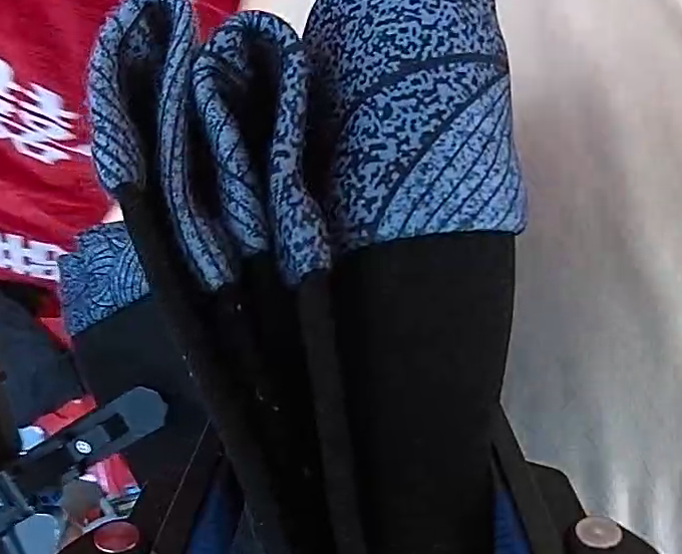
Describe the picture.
A black cloth item with folded blue-and-dark patterned edges stands above dark gripper parts, with red material bearing white markings at the left and a pale surface at the right.
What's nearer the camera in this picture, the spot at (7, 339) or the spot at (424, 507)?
the spot at (424, 507)
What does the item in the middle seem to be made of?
It seems to be made of soft fabric.
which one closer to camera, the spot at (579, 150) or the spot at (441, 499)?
the spot at (441, 499)
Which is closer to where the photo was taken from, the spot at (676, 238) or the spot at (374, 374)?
the spot at (374, 374)
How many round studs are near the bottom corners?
There are two round studs, one near each bottom corner.
